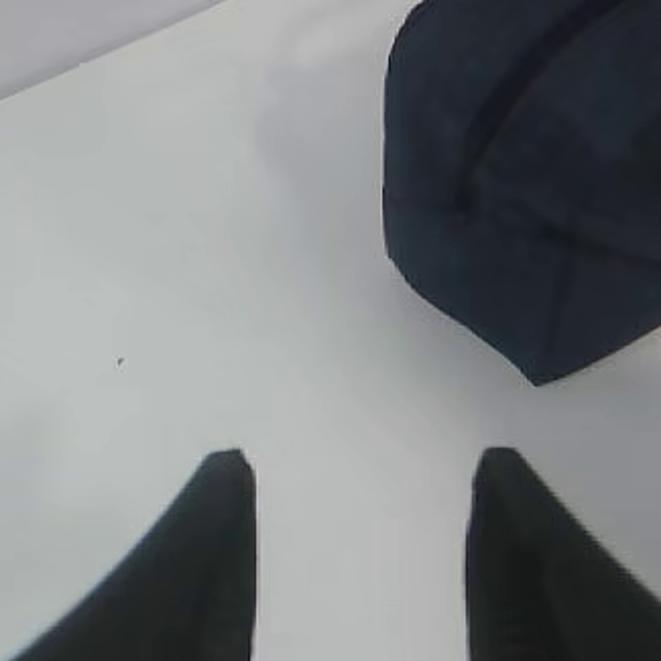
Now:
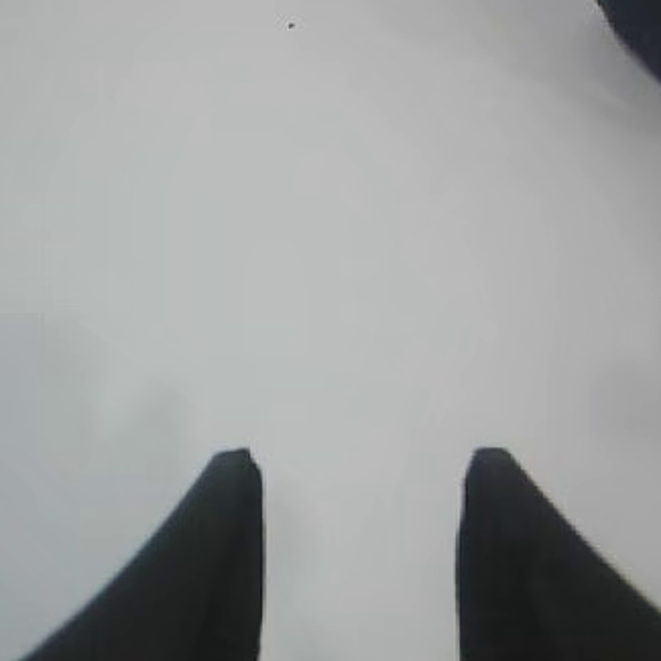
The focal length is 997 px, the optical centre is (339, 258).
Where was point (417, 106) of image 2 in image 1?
[259, 430]
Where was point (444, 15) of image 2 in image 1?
[251, 311]
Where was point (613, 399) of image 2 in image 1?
out of view
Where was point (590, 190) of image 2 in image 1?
[442, 476]
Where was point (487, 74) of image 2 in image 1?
[311, 370]
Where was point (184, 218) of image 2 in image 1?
hidden
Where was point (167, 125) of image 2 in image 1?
[24, 536]
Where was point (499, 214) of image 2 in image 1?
[370, 534]
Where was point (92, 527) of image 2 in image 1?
out of view
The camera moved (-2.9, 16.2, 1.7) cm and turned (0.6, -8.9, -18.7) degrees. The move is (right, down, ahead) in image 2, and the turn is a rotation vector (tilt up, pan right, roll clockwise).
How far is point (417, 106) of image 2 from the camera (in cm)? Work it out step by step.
Match in image 1: (259, 430)
Lens distortion: small
Corrected for the turn = (259, 430) rotated by (-0.6, 8.9, 18.7) degrees = (359, 430)
Parallax in y = 430 - 106 = 324 px
Pixels from centre = 430 - 258 = 172 px
Depth = (focal length · move down - pixels from centre · move ahead) / parallax = (997 · 16.2 - 172 · 1.7) / 324 = (16151.4 - 292.4) / 324 = 15859 / 324 = 48.9 cm
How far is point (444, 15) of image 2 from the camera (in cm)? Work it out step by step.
Match in image 1: (251, 311)
Lens distortion: small
Corrected for the turn = (251, 311) rotated by (-0.6, 8.9, 18.7) degrees = (389, 315)
Parallax in y = 315 - 15 = 300 px
Pixels from centre = 315 - 258 = 57 px
Depth = (focal length · move down - pixels from centre · move ahead) / parallax = (997 · 16.2 - 57 · 1.7) / 300 = (16151.4 - 96.9) / 300 = 16054.5 / 300 = 53.5 cm
